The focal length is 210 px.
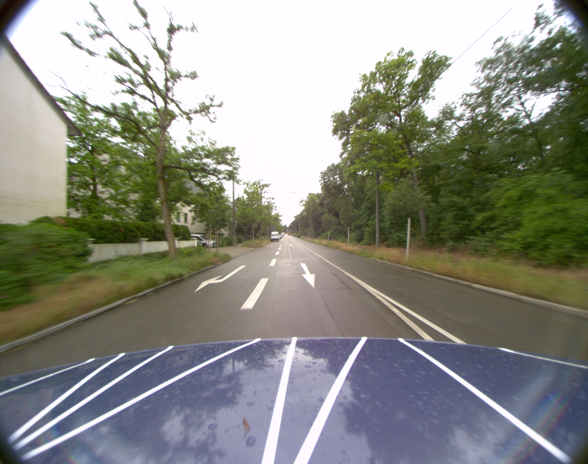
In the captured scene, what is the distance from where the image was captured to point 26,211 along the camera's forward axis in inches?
407

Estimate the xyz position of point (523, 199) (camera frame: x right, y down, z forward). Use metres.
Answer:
(11.88, -1.83, 10.73)

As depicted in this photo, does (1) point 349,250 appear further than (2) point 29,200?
Yes

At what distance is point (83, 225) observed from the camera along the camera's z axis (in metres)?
9.40

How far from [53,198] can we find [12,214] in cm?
185

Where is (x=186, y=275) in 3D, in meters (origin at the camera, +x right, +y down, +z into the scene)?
(-4.23, 1.61, 8.05)

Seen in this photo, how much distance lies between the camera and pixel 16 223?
394 inches

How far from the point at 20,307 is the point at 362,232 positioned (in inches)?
1373

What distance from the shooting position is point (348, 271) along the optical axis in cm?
926

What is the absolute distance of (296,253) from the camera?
56.4 ft

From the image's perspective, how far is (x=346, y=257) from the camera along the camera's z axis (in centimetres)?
1469

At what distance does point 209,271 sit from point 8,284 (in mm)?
6365

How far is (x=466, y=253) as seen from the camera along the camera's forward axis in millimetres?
13184

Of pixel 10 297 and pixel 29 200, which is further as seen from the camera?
pixel 29 200

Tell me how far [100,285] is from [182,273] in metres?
2.54

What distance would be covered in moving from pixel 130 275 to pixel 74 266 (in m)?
3.49

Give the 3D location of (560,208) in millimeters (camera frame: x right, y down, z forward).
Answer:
(11006, -1082, 8568)

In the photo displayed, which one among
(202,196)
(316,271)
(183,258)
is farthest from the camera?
(202,196)

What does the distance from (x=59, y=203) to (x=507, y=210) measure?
2487cm

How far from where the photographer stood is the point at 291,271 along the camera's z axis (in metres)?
9.30

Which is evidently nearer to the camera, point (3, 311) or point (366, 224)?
point (3, 311)

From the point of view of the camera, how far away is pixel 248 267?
1086 cm

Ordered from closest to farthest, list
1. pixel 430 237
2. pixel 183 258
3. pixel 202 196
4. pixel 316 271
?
pixel 316 271
pixel 183 258
pixel 202 196
pixel 430 237
